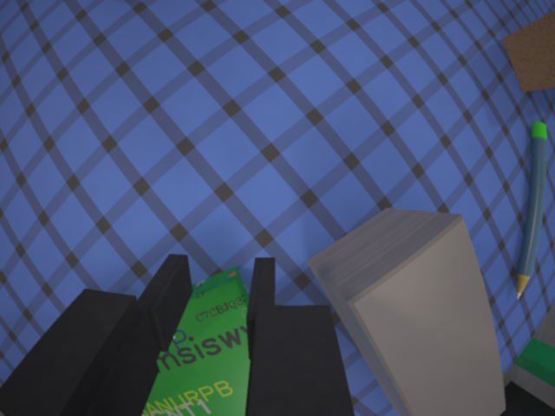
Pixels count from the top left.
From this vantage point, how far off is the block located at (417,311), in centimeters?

around 8.0 cm

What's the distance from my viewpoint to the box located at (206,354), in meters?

around 0.105 m

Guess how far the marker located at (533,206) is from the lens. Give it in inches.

around 5.7 in

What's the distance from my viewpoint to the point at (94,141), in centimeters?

around 11.9 cm

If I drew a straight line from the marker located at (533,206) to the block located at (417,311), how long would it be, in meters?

around 0.152 m

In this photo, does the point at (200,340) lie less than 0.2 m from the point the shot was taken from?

yep

